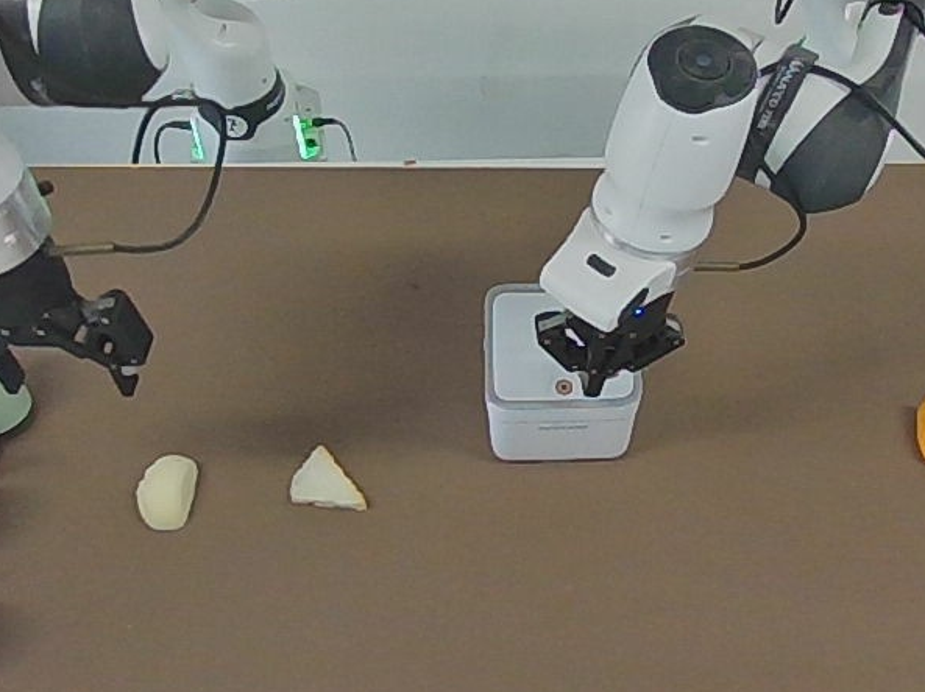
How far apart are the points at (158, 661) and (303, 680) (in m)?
0.133
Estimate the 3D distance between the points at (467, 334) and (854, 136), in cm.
54.5
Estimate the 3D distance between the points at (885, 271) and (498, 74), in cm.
102.8
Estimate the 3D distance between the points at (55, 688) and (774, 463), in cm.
71.2
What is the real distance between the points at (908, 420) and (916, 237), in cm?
27.3
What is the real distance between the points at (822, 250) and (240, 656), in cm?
79.3
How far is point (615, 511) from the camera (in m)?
0.961
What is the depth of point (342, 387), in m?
1.043
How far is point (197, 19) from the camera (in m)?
1.172
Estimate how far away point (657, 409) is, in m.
1.031
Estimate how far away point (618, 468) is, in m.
0.989
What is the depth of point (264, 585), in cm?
90.5
